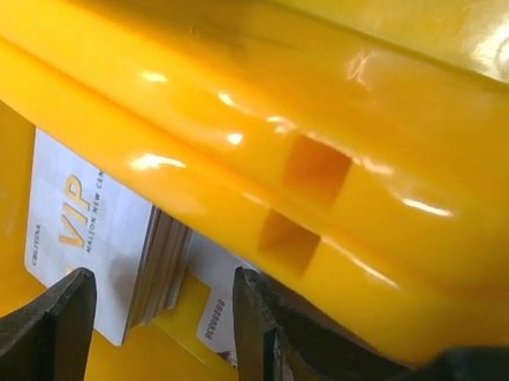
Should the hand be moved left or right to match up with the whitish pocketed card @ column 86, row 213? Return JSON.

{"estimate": "left"}

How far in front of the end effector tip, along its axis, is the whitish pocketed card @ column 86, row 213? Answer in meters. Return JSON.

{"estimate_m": 0.018}

